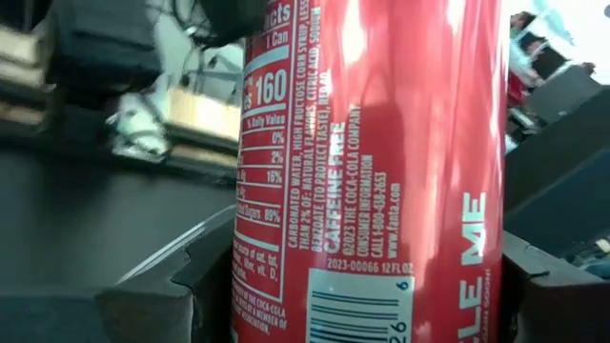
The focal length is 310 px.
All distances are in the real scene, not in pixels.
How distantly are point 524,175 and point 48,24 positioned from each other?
1292mm

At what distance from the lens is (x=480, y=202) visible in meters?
0.06

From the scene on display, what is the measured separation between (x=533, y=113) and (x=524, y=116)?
0.207 ft

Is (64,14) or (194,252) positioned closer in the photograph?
(194,252)

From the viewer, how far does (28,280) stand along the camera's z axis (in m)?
0.24

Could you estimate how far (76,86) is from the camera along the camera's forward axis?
27.9cm

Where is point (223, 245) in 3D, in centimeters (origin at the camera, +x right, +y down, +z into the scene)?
(-2.2, 1.8, 7.8)

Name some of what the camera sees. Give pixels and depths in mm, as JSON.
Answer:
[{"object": "red can", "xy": [381, 171], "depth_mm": 57}]

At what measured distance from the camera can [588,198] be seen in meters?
0.95

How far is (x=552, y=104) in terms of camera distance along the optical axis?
8.244 feet

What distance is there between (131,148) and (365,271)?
1.201 feet

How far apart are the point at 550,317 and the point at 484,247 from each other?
0.02m

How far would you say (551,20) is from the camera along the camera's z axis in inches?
130.29

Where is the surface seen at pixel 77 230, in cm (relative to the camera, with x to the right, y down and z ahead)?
(-21.4, 5.2, 28.1)

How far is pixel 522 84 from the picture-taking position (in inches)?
136.33

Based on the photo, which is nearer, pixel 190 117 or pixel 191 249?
pixel 191 249

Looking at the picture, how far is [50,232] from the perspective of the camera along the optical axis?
0.878 ft

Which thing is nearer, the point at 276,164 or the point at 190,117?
the point at 276,164
